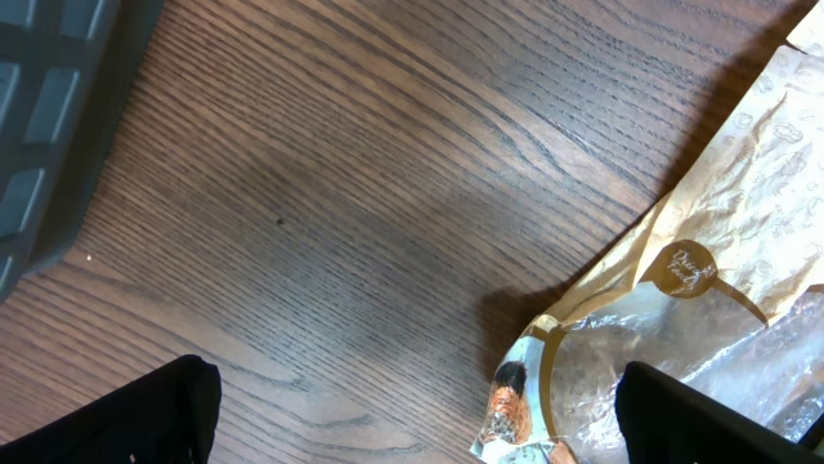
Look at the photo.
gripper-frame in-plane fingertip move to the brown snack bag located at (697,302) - Right by 11 centimeters, then down by 2 centimeters
